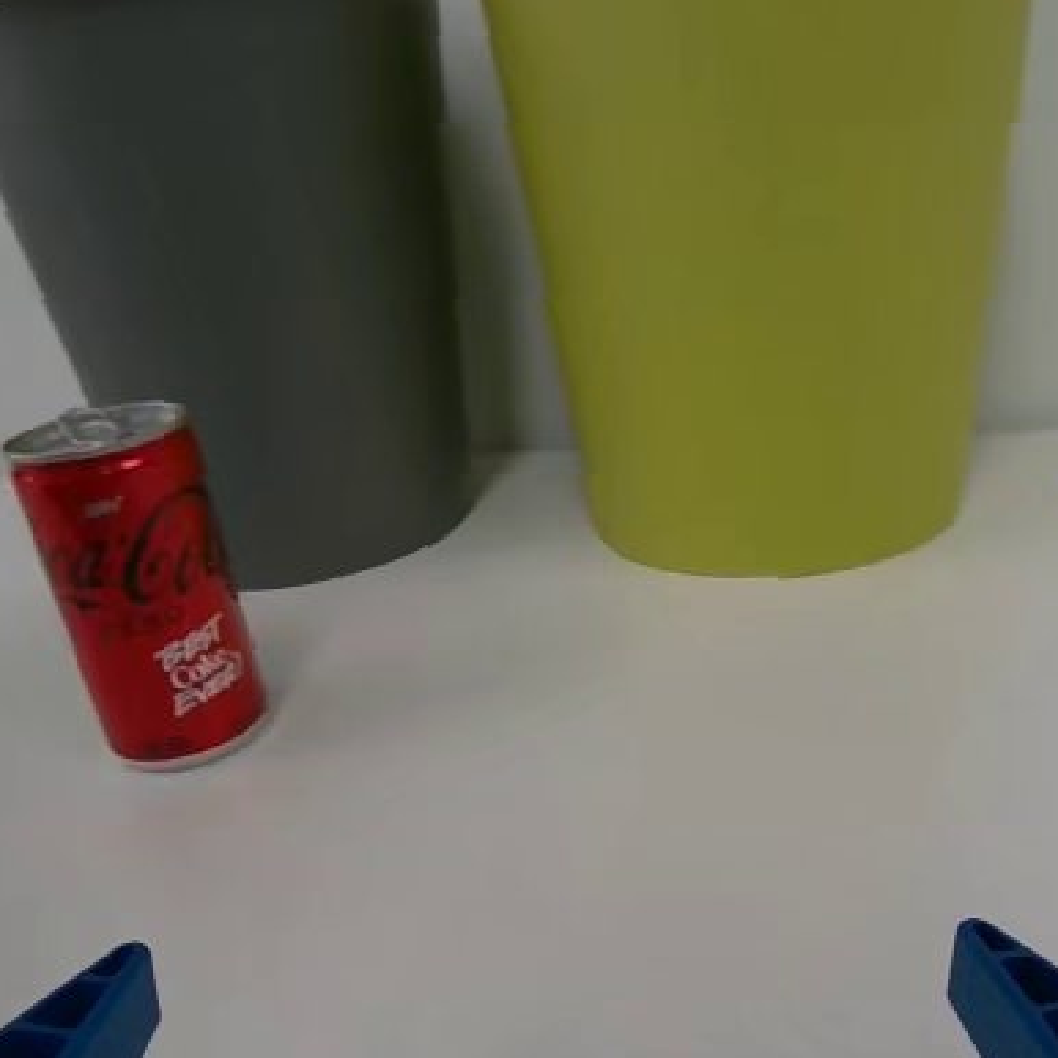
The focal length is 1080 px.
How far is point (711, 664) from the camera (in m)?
0.36
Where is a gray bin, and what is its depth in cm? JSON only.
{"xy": [237, 261], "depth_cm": 39.4}
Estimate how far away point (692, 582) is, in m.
0.42
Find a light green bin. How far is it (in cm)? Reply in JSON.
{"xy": [763, 193], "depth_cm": 33.9}
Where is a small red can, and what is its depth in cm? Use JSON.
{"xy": [141, 587], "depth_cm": 30.8}
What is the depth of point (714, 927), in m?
0.25
